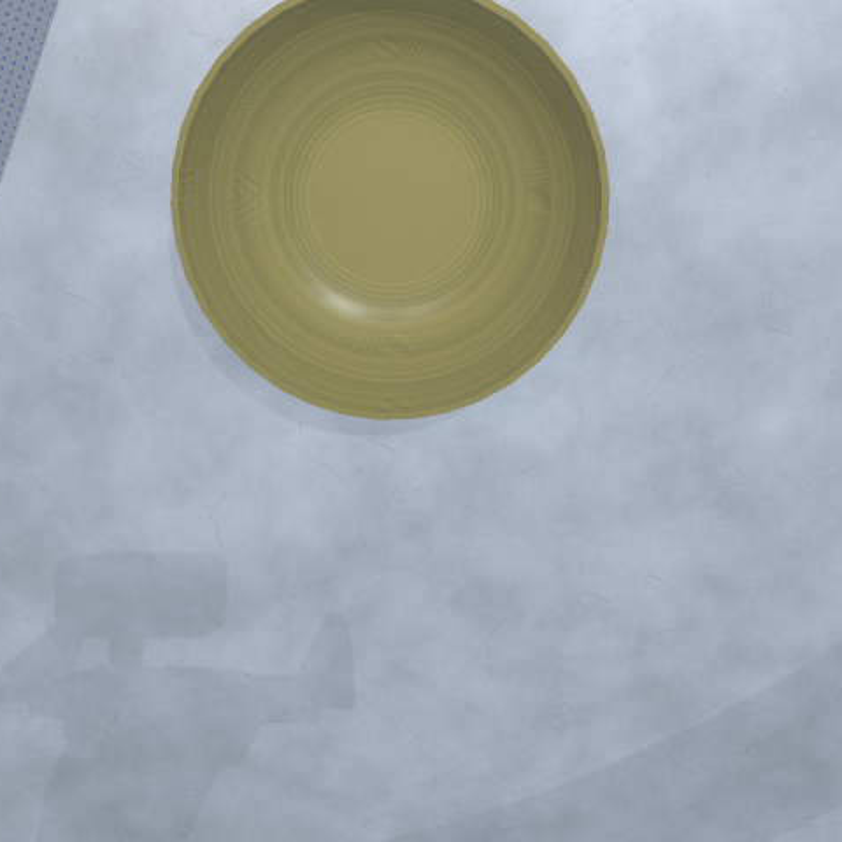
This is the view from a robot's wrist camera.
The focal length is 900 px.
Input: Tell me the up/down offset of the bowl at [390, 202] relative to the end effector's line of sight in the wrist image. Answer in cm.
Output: up by 1.1
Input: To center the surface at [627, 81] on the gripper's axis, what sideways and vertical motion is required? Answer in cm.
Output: right by 10.0, up by 6.2
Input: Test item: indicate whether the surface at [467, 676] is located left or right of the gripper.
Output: right
